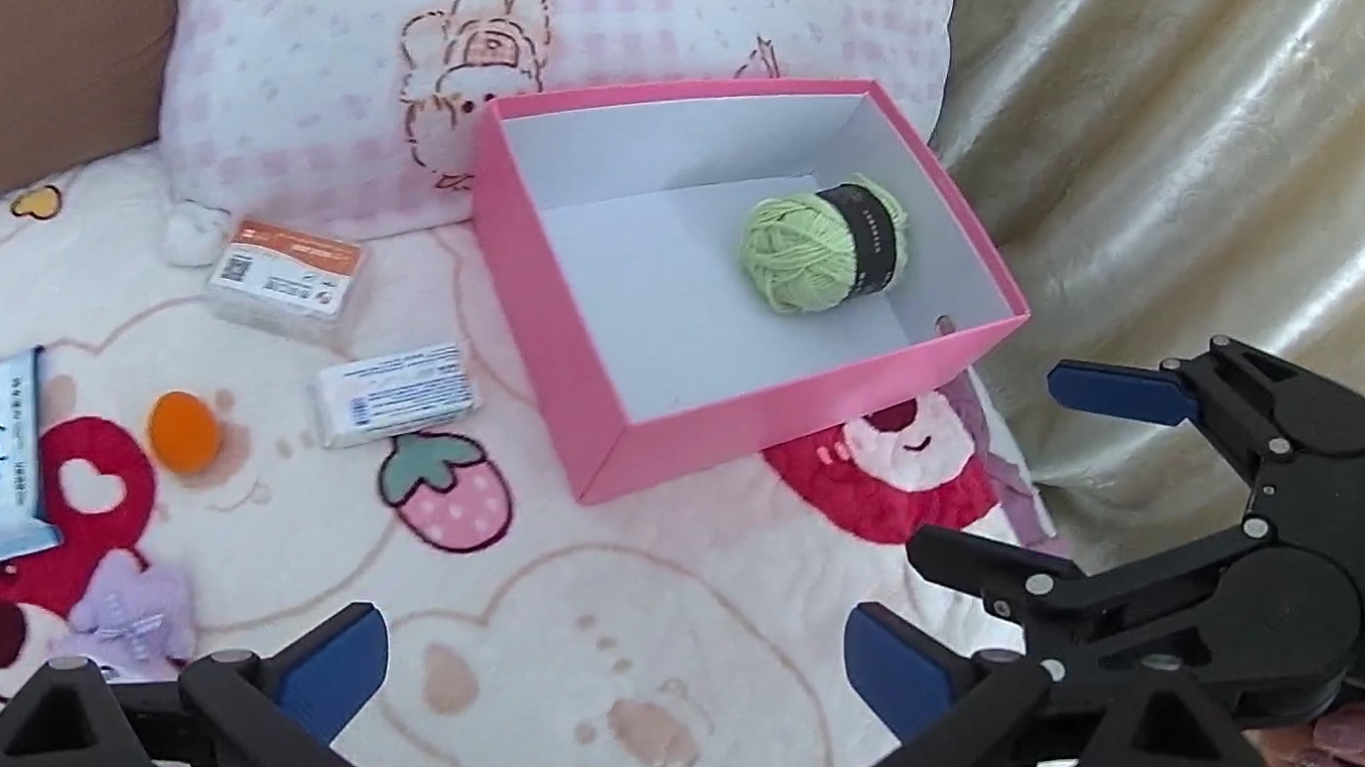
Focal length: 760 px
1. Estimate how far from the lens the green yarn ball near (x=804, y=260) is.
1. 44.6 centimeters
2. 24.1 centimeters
1
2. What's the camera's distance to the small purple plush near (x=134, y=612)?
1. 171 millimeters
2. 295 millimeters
2
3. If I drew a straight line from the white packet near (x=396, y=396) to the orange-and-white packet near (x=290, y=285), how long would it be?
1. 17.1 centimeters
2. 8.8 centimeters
2
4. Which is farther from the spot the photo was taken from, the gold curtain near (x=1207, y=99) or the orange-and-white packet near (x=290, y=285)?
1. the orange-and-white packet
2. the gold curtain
2
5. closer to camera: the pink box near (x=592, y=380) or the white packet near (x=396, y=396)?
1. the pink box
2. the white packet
1
